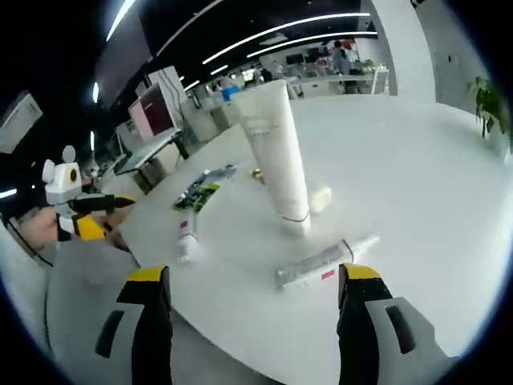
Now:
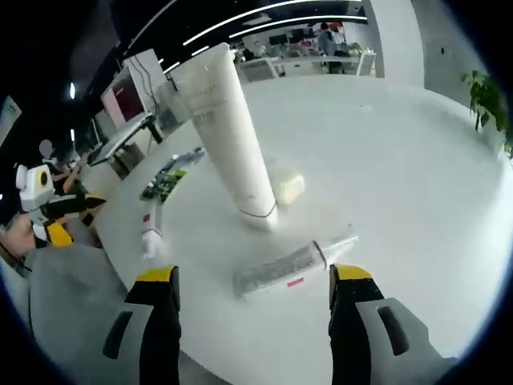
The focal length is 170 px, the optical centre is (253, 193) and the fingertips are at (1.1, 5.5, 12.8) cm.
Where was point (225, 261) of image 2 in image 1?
[262, 261]
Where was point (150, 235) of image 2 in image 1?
[187, 239]
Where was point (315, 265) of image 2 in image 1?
[346, 259]
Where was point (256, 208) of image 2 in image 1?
[295, 214]
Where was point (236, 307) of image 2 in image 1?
[273, 300]
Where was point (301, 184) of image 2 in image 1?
[328, 196]
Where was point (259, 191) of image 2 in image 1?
[299, 199]
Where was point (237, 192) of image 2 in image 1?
[282, 198]
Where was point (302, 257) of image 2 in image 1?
[333, 254]
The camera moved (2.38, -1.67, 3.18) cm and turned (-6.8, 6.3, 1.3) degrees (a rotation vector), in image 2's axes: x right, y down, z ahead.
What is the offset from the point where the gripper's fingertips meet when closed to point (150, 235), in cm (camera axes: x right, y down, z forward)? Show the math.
Match in image 1: (187, 239)
Lens distortion: too large to triangulate
Depth by eye ≈ 21.5 cm
Right of the camera ≈ -15.5 cm
Down from the camera ≈ 6.3 cm
Offset = (right, down, depth) − fingertips = (-15.5, 6.3, 21.5) − (1.1, 5.5, 12.8) = (-16.6, 0.8, 8.7) cm
Would closing now pinch that exact spot? no
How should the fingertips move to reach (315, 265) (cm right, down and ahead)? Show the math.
Match in image 1: (346, 259)
Lens distortion: noticeable, but triangulation still works here
With the camera's turn undone = (346, 259) rotated by (6.8, -6.3, -1.3) degrees = (321, 232)
Shift in y = 232 − 265 = -33 px
Pixels from centre = 232 − 193 = 39 px
Depth = (focal length × move down − pixels from centre × move ahead) ÷ shift = (170 × (-1.67) − 39 × 3.18) ÷ (-33) = (-283.9 − 124.02) ÷ (-33) = -407.92 ÷ (-33) = 12.4 cm
Right of the camera ≈ 5.0 cm
Down from the camera ≈ 5.9 cm
Offset = (right, down, depth) − fingertips = (5.0, 5.9, 12.4) − (1.1, 5.5, 12.8) = (3.9, 0.4, -0.4) cm
Would closing now pinch that exact spot? maybe
